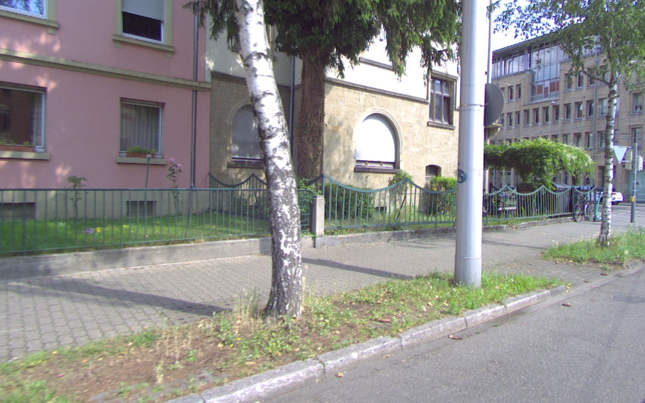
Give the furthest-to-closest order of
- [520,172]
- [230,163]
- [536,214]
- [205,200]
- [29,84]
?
[520,172] → [536,214] → [230,163] → [29,84] → [205,200]

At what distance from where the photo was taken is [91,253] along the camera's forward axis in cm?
606

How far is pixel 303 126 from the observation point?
32.2ft

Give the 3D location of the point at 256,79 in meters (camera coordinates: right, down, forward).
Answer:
(-0.61, -1.07, 3.78)

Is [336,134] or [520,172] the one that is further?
[520,172]

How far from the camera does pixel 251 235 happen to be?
8177mm

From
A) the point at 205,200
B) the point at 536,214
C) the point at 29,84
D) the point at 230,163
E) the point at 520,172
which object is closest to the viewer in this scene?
the point at 205,200

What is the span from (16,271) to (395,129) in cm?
1244

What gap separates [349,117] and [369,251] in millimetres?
6600

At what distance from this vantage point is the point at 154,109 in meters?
12.4

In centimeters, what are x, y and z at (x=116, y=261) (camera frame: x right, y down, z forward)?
(-297, 82, 610)

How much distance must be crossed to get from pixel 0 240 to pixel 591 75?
459 inches

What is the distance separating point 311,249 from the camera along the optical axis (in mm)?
8155

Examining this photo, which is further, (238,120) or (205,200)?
(238,120)

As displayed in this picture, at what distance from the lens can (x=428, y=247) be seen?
916 centimetres

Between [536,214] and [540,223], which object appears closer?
[540,223]

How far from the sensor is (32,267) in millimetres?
5505

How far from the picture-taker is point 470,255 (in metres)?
8.46

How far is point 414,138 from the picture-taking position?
52.2ft

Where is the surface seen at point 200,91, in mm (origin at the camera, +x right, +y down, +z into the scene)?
(-3747, -3254, 12779)

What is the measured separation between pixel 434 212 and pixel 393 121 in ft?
18.2

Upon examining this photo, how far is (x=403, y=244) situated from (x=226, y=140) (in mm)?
6927

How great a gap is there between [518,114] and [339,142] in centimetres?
4521
